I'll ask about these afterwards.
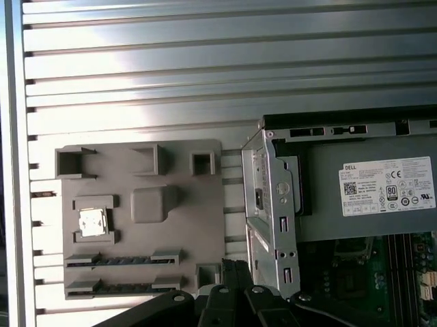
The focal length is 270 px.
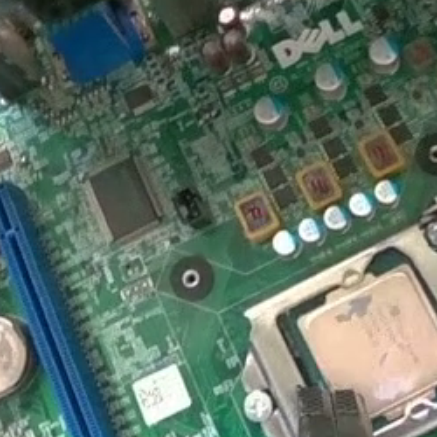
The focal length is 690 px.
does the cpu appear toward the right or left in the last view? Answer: Right.
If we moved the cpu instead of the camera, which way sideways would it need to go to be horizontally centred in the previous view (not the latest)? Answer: Right.
